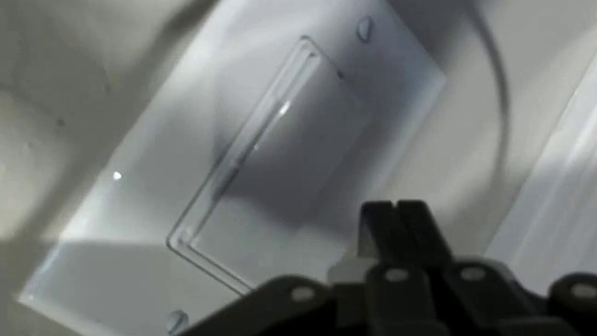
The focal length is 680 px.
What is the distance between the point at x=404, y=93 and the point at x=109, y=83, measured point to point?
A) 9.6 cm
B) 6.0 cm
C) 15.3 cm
A)
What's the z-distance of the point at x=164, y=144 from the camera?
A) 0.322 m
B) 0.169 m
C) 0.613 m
B)
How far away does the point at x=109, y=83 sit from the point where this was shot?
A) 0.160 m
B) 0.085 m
A)
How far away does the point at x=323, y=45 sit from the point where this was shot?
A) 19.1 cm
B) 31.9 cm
A)
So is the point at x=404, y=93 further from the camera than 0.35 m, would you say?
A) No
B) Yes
A)
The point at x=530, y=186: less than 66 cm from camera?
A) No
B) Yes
B)
